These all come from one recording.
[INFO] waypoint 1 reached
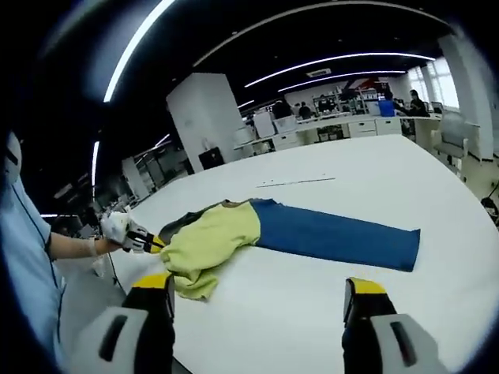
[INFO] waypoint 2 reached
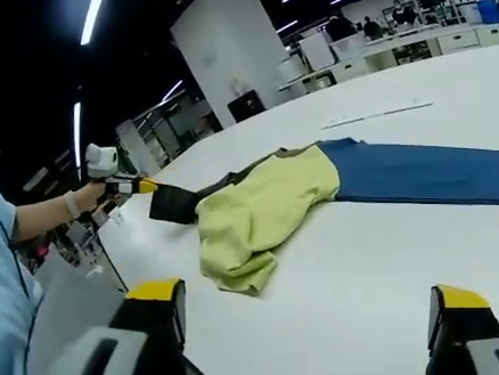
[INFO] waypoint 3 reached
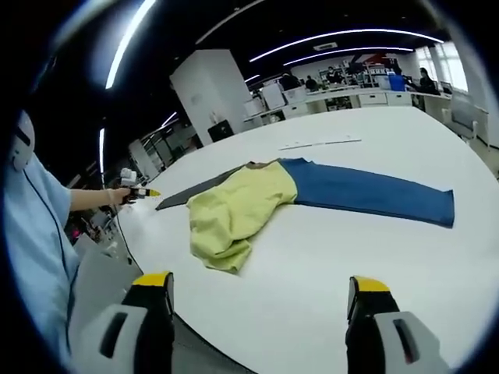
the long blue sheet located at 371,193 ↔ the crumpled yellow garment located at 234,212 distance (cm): 25.9
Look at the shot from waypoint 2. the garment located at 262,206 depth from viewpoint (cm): 38.1
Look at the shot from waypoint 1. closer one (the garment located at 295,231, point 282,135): garment located at 295,231
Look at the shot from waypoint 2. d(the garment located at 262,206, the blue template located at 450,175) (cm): 27.6
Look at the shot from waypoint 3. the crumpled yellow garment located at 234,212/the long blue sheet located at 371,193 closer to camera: long blue sheet
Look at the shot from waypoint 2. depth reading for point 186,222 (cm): 52.9
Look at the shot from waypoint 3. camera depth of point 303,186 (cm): 32.5
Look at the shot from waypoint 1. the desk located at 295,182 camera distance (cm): 55.1
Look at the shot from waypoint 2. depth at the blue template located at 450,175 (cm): 20.6
